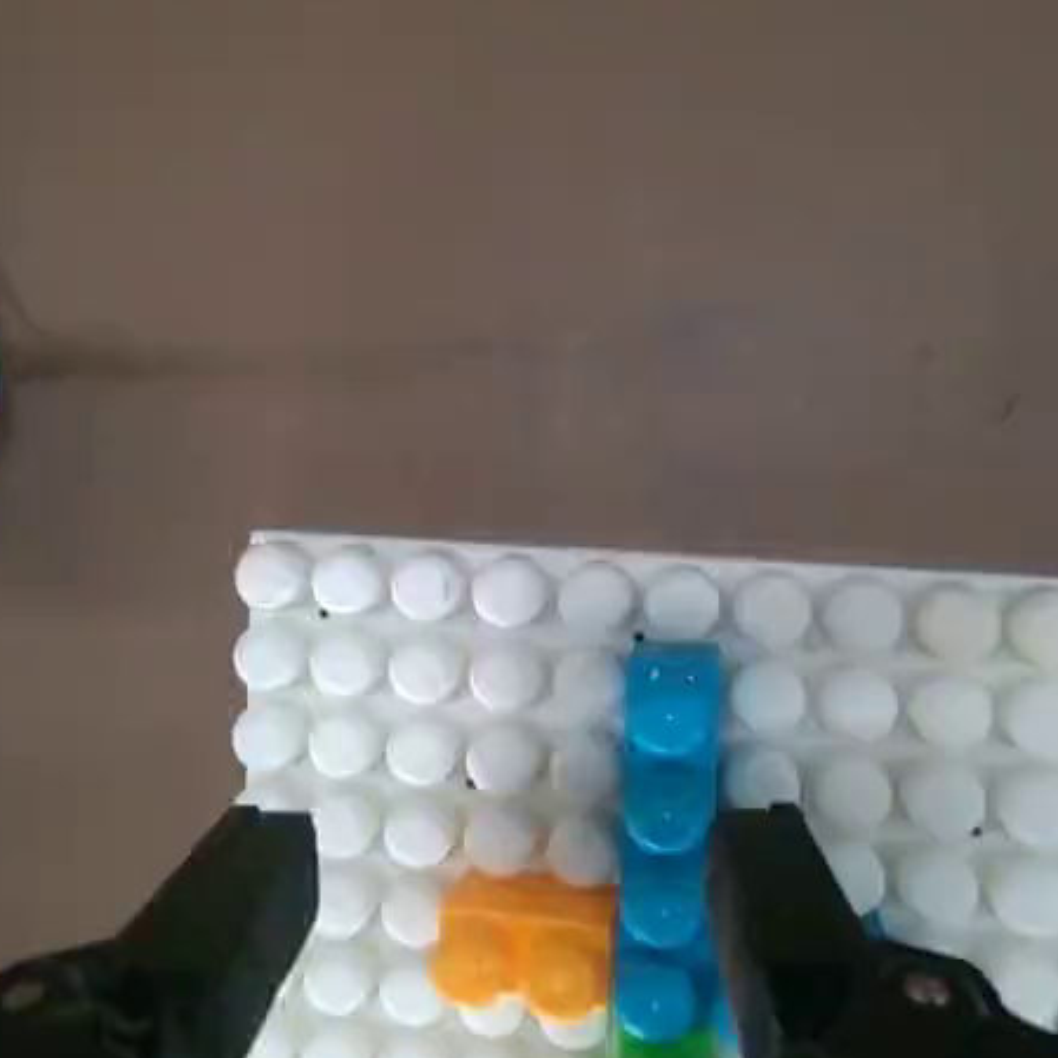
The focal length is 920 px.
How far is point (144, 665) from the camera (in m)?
0.399
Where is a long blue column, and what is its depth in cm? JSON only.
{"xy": [668, 785], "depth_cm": 29.7}
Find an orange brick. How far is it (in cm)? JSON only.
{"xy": [524, 936], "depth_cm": 31.6}
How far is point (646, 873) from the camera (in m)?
0.300
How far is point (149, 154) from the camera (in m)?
0.386
